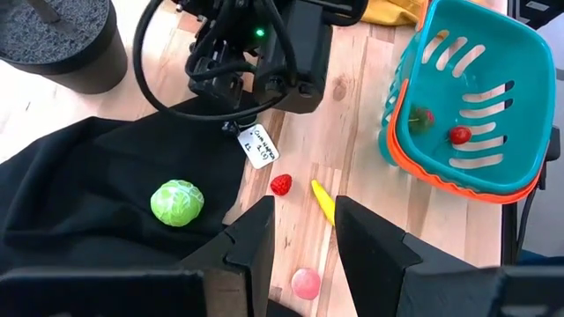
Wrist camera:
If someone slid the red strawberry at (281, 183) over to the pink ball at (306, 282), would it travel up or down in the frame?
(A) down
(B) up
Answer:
(A) down
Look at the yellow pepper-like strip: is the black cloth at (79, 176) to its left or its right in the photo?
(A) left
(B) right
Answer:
(A) left
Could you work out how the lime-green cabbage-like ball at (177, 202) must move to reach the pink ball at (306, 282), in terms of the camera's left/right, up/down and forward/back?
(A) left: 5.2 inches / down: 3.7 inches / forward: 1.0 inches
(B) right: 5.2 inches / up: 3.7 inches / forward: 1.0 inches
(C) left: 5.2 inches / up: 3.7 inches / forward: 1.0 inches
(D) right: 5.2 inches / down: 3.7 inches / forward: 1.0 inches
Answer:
(D) right: 5.2 inches / down: 3.7 inches / forward: 1.0 inches
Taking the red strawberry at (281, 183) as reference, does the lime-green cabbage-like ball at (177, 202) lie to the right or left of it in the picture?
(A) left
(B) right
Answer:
(A) left
